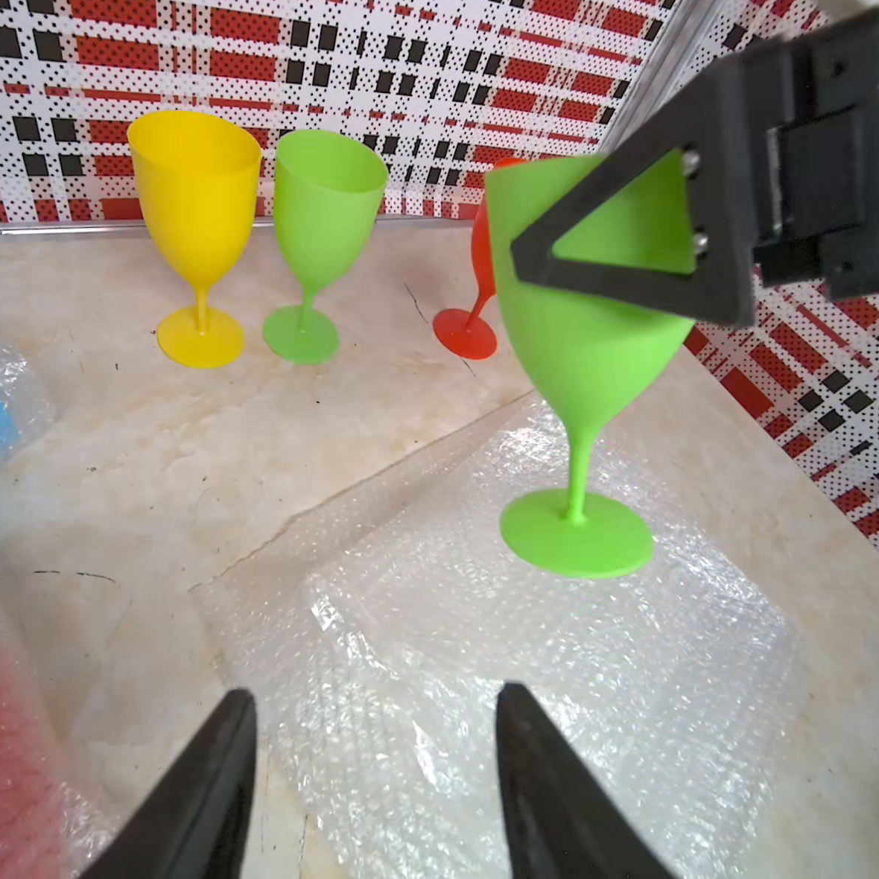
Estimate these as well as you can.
- From the tips of the fingers, how far forward along the approach axis is the bubble wrap sheet at column 378, row 620?
(A) 0.05 m
(B) 0.19 m
(C) 0.37 m
(D) 0.10 m
- B
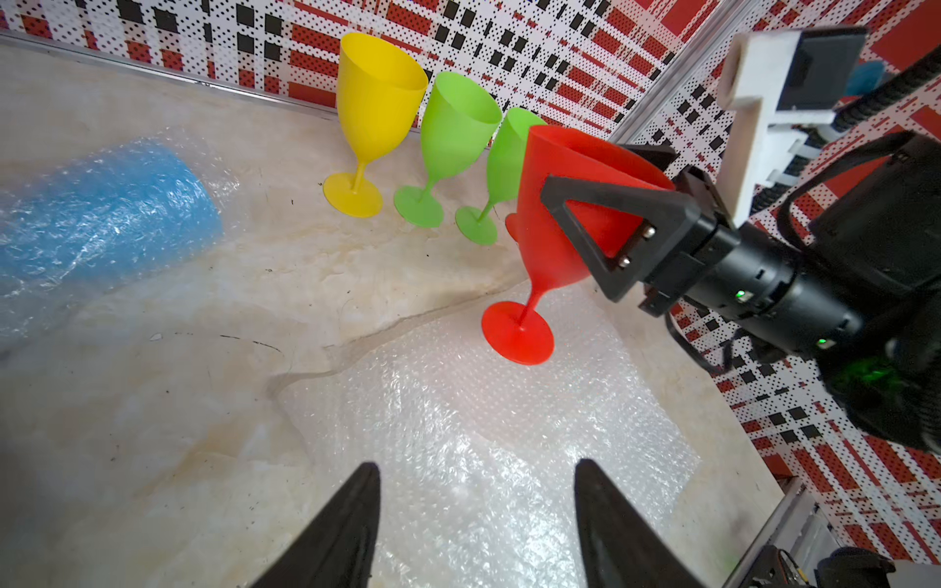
- From the tips of the fingers, how far forward along the approach axis is the bubble wrap sheet at column 419, row 403?
(A) 0.09 m
(B) 0.18 m
- B
